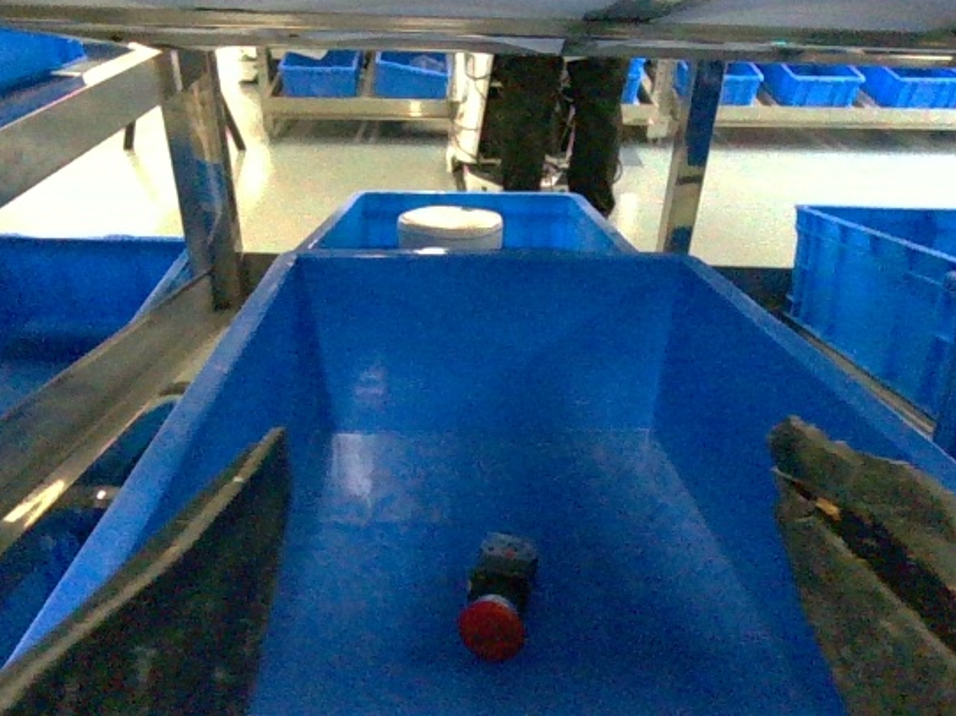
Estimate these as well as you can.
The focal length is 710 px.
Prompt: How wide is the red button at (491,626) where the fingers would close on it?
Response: Around 3.6 cm

